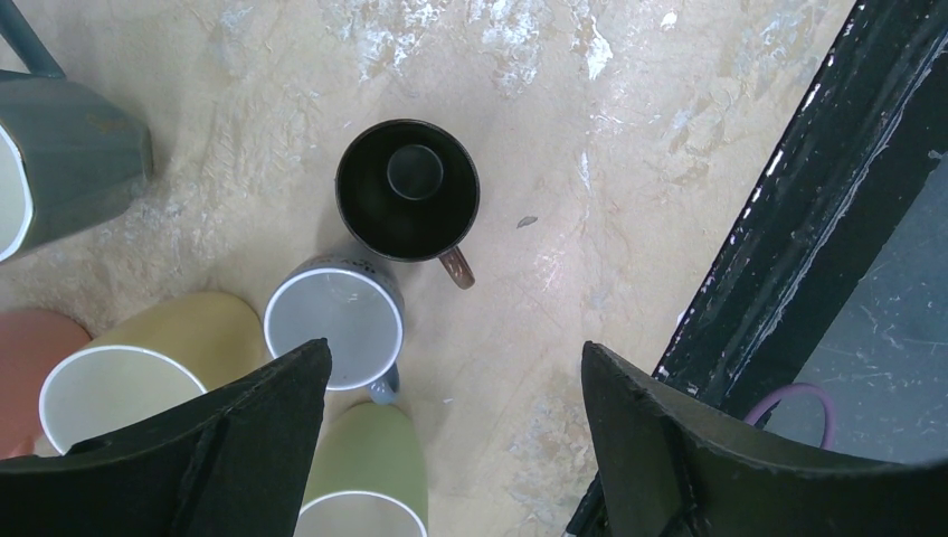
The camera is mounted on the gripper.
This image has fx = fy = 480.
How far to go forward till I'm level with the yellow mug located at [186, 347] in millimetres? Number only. 50
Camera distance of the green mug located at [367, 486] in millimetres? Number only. 263
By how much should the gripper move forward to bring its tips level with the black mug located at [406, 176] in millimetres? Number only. 164
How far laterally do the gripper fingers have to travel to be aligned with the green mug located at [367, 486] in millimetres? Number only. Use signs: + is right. -55
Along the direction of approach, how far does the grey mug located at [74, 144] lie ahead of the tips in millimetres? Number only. 101
